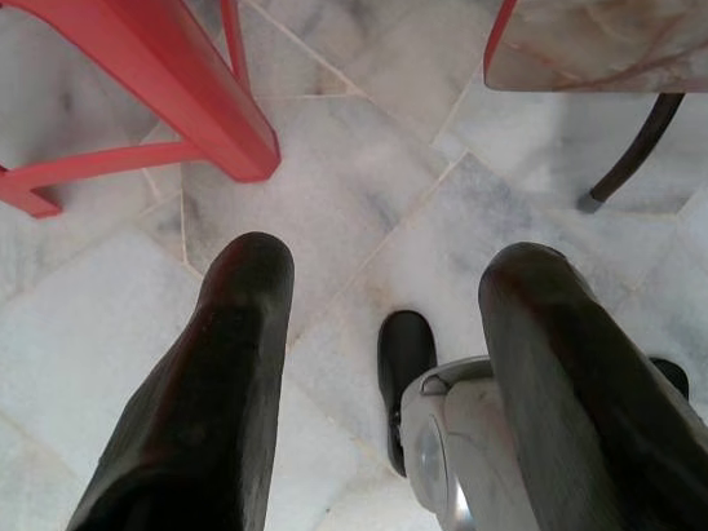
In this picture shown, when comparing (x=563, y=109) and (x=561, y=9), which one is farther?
(x=563, y=109)

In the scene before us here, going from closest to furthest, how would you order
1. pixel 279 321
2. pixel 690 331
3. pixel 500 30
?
pixel 279 321 < pixel 500 30 < pixel 690 331

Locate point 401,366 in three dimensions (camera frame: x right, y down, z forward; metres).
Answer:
(0.055, 0.120, 0.622)

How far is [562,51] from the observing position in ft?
1.144

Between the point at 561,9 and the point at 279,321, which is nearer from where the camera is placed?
the point at 279,321

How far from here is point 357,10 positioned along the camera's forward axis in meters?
0.681

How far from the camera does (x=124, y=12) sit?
1.070 ft

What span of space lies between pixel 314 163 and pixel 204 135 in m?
0.190

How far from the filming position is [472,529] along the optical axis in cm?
26.0

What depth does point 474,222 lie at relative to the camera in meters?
0.662

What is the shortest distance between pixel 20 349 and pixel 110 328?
0.397 ft

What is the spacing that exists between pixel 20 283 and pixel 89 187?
0.501ft

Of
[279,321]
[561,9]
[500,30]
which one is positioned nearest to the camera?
[279,321]

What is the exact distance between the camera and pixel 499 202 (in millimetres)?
663

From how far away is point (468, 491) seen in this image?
0.244 meters

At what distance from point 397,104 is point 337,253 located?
0.210 metres

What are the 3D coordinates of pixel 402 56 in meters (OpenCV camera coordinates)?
(0.063, -0.275, 0.676)

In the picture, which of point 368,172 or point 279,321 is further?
point 368,172

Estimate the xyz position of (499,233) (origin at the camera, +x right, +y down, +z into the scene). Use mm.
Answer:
(183, -41, 661)

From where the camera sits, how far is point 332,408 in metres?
0.648

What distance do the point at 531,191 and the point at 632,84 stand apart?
0.272m

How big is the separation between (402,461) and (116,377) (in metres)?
0.372

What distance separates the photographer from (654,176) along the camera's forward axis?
66.2 centimetres
